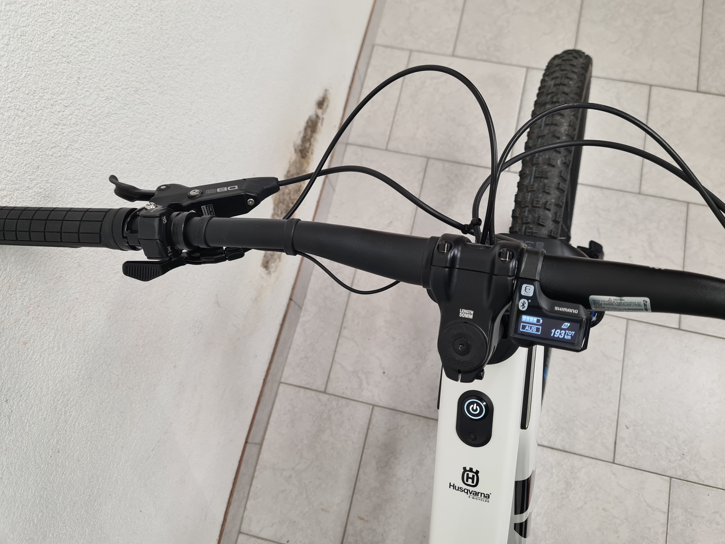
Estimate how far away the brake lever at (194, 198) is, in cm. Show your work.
Opposite edges: (114, 189), (278, 191)
True size ≈ 13.6 cm
Size in pixels = √((278 − 114)² + (191 − 189)²) = 164 px
Focal length ≈ 540 px
Depth = focal length × true size ÷ size in pixels = 540 × 13.6 ÷ 164 = 44.8 cm
